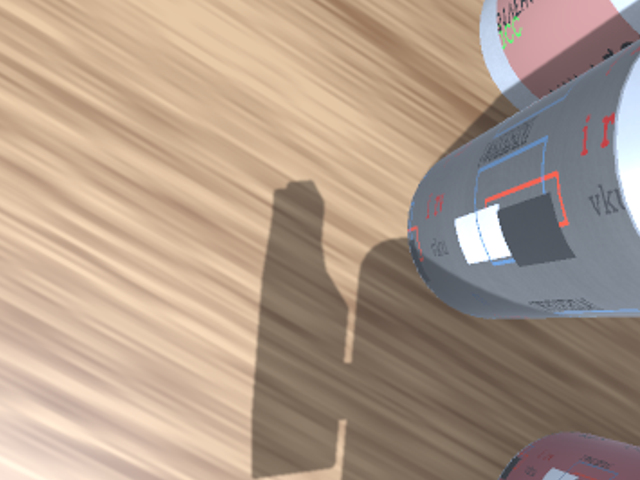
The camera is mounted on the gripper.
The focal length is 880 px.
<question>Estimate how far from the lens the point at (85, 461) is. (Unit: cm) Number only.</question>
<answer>24.3</answer>
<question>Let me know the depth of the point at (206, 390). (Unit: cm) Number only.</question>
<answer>25.0</answer>
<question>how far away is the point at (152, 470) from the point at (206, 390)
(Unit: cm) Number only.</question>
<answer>2.5</answer>
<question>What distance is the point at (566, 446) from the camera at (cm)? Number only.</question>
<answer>24.2</answer>
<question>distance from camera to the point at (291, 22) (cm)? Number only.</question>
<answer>26.3</answer>
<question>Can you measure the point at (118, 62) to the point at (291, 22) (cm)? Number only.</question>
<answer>5.1</answer>
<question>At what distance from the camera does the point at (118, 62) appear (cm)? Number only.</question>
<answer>25.4</answer>
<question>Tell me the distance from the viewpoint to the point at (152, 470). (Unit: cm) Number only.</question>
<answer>24.5</answer>
